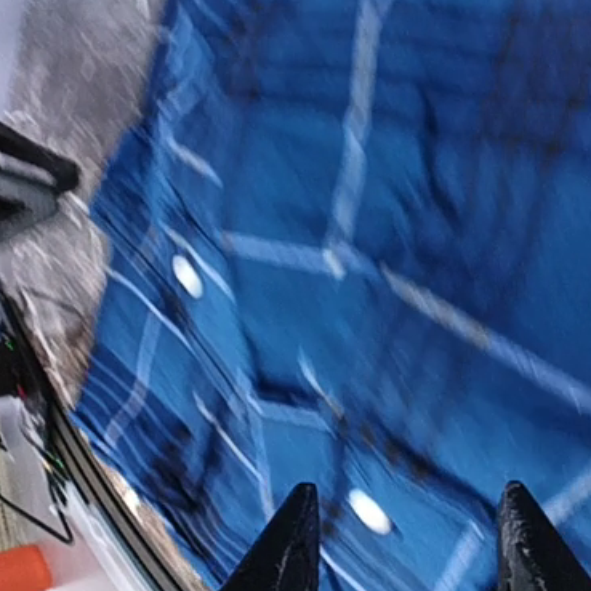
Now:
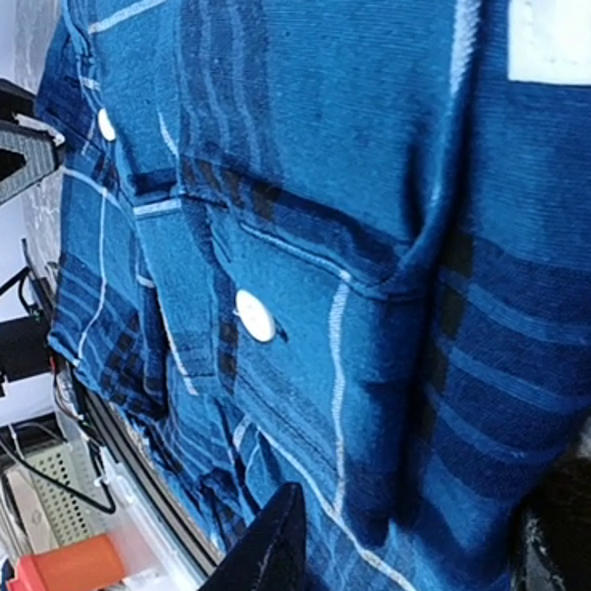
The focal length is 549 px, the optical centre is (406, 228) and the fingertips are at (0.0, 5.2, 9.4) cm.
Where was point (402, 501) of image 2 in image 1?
out of view
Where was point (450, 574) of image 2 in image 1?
out of view
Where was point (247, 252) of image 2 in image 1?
[390, 489]
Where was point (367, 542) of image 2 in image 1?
out of view
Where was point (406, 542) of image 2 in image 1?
out of view
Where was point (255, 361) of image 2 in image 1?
[359, 535]
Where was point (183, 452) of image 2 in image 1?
[218, 546]
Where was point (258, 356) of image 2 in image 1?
[364, 534]
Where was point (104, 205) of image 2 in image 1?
[154, 322]
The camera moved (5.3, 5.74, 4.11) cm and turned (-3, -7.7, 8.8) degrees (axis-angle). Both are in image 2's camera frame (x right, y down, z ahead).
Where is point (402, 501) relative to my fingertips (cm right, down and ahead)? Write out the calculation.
In image 1: out of view, so can't triangulate
Estimated depth: about 9.5 cm
Right of the camera: about -0.1 cm
Down from the camera: about 5.2 cm
Offset = (right, down, depth) - fingertips = (-0.1, 5.2, 9.5) - (0.0, 5.2, 9.4) = (-0.1, 0.0, 0.1) cm
Between the fingers? yes
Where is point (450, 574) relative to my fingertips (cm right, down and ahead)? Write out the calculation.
In image 1: out of view, so can't triangulate
Estimated depth: about 8.7 cm
Right of the camera: about 0.8 cm
Down from the camera: about 6.4 cm
Offset = (right, down, depth) - fingertips = (0.8, 6.4, 8.7) - (0.0, 5.2, 9.4) = (0.8, 1.2, -0.7) cm
Between the fingers? yes
